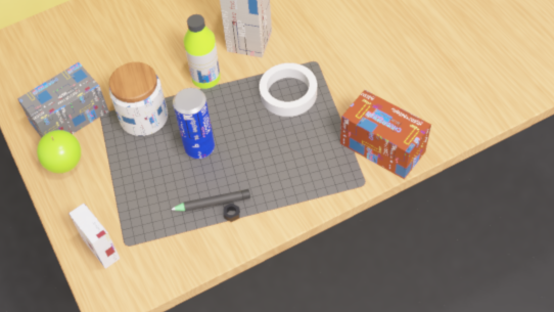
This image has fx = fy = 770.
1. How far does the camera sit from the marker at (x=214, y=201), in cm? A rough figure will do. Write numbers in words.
one hundred twenty-six centimetres
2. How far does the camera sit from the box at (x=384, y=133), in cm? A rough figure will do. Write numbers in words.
one hundred twenty-four centimetres
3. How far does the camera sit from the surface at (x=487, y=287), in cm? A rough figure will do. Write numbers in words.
two hundred seventeen centimetres
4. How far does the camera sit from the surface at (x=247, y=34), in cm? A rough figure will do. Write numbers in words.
one hundred forty-one centimetres
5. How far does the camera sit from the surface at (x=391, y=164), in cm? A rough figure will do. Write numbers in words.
one hundred twenty-seven centimetres
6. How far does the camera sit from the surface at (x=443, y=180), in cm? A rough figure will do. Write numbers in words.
two hundred thirty-eight centimetres
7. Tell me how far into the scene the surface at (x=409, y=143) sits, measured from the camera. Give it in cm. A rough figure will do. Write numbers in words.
one hundred twenty-three centimetres
